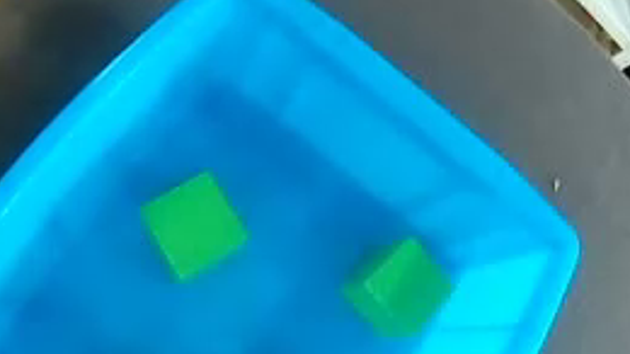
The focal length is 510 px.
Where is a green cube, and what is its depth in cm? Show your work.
Pixel: (192, 221)
Edges: (174, 190), (215, 262)
Size in pixels = √((215 − 174)² + (262 − 190)²) = 83 px
Real size ≈ 2.9 cm
Depth = focal length × real size ÷ size in pixels = 510 × 2.9 ÷ 83 = 17.8 cm
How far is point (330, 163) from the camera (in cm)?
22.2
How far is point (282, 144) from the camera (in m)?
0.219
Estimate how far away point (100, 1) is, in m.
0.214
